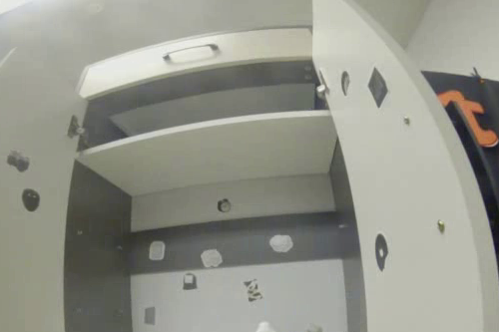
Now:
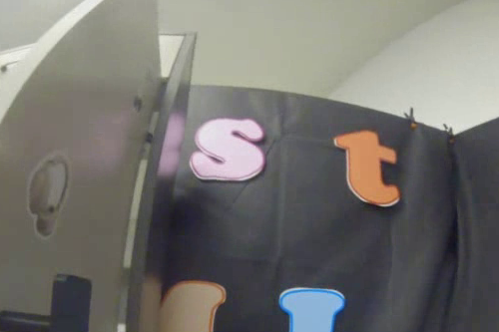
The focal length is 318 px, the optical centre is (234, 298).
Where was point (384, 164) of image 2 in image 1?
[476, 114]
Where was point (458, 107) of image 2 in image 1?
out of view
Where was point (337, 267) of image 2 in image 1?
hidden
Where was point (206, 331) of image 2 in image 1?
hidden
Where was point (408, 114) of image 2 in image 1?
[473, 72]
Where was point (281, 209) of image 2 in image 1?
hidden
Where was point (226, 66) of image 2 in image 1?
hidden
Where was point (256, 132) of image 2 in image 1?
hidden
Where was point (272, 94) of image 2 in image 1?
hidden
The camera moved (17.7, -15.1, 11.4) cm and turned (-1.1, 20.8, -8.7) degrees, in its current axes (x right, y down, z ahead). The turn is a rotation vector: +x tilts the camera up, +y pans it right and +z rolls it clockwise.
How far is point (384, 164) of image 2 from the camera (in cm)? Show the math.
Same point in image 1: (476, 114)
Lens distortion: too large to triangulate
Estimated depth ≈ 81.0 cm
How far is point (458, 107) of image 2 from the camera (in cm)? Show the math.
Same point in image 1: out of view, so can't triangulate
Estimated depth ≈ 83.2 cm
